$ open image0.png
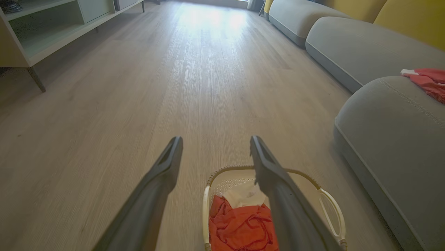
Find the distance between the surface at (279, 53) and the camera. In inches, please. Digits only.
61.6
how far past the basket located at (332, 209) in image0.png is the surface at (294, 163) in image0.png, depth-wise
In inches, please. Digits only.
11.2
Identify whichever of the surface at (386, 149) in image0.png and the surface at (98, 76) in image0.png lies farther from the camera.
surface at (98, 76) in image0.png
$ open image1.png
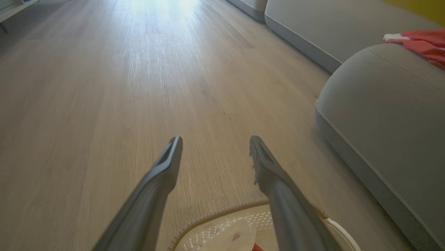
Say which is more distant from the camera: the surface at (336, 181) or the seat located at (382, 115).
surface at (336, 181)
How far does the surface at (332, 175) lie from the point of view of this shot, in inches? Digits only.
21.1
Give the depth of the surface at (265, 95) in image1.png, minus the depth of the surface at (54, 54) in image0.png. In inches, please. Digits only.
-12.1
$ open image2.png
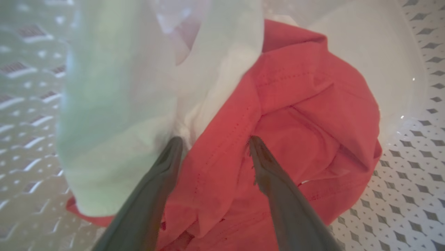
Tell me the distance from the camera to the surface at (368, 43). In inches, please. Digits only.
5.2
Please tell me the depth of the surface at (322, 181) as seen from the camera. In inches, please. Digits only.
5.5
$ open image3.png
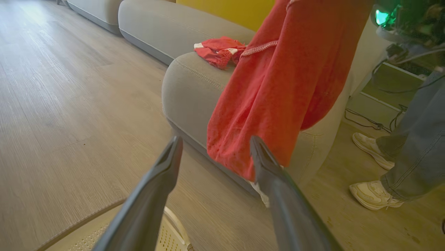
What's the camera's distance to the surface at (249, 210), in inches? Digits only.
22.4
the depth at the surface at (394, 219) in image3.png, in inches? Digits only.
26.1
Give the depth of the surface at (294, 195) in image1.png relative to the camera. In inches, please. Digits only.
2.6
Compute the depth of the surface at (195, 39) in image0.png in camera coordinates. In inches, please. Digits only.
63.4
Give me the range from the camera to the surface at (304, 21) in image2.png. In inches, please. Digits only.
5.1
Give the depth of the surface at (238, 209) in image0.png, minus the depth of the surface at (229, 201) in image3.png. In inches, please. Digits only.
-5.6
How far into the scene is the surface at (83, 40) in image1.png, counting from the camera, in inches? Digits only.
40.7
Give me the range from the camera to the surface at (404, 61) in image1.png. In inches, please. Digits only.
14.4
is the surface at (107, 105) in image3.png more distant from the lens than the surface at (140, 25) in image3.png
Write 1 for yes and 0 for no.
0
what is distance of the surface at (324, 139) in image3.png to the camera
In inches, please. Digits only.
16.7
